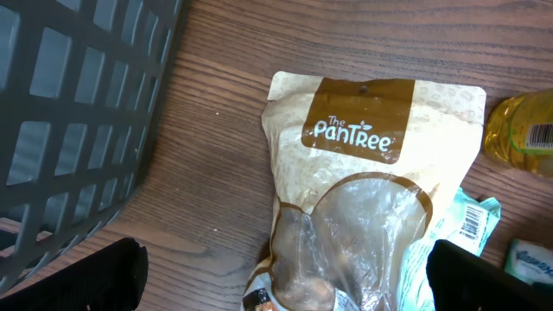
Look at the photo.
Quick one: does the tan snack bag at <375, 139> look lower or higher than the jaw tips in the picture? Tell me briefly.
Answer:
The tan snack bag at <375, 139> is higher in the picture.
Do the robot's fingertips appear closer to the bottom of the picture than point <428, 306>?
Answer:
No.
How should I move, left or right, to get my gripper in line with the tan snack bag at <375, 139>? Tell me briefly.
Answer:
Right, as far as I can tell.
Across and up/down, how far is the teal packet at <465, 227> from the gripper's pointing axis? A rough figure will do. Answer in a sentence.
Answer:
Shift 15 cm right and 7 cm down.
